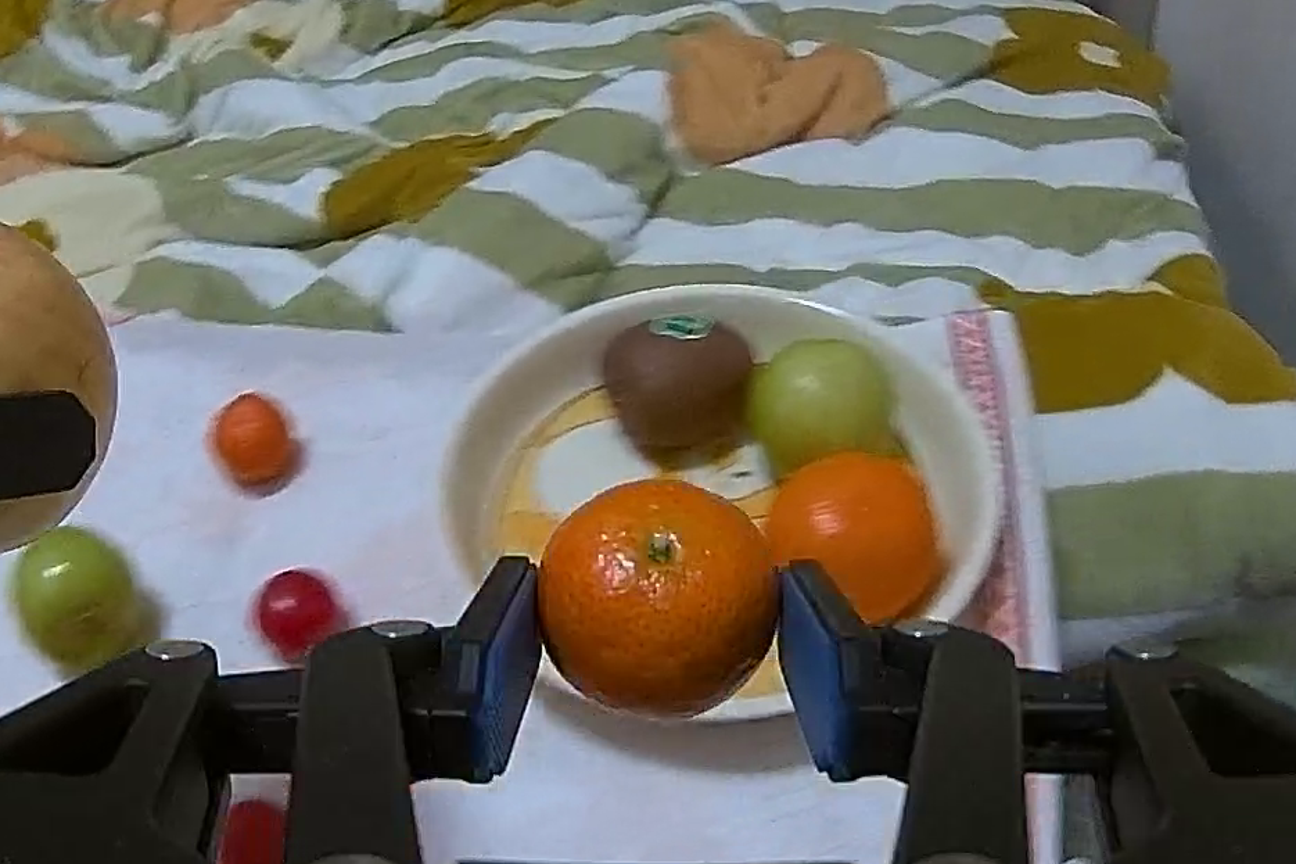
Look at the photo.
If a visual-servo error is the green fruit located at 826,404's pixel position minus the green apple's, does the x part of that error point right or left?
Right
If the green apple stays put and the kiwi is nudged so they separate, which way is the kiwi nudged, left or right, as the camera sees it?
Right
